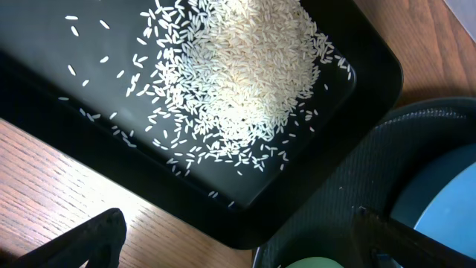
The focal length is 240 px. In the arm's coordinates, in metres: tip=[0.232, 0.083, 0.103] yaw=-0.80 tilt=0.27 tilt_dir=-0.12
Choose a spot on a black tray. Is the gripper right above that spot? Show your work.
Black tray: at (40, 45)
Going straight down, the gripper lands at: (211, 137)
Gap right in the picture ≈ -0.111 m
Gap up in the picture ≈ 0.069 m
Picture right, in the arm's axes = (cos(yaw), sin(yaw)) = (cos(-0.80), sin(-0.80)) = (0.697, -0.717)
Picture up, in the arm's axes = (-sin(yaw), cos(yaw)) = (0.717, 0.697)
Move = gap right * picture right + gap up * picture up = -0.111 * (0.697, -0.717) + 0.069 * (0.717, 0.697) = (-0.028, 0.128) m
Target = tip + move = (0.232, 0.083) + (-0.028, 0.128) = (0.204, 0.211) m
Distance to move = sqrt((-0.028)^2 + 0.128^2) = 0.131 m
Lined up (within 0.02 m)? 0.131 >= 0.02, so no
